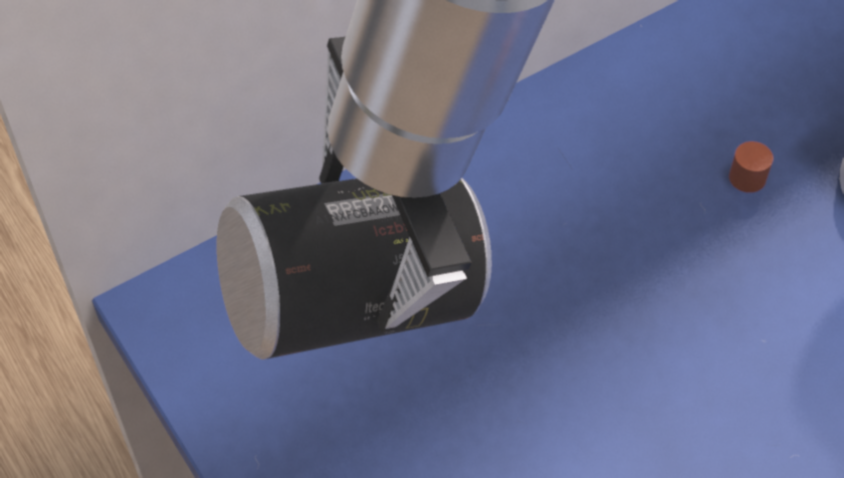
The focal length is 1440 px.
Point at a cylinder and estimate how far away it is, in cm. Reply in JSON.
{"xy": [750, 166], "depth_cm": 104.1}
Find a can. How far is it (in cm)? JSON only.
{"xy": [332, 265], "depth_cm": 62.3}
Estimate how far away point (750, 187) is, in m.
1.055
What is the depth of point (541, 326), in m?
0.996
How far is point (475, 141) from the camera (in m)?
0.569
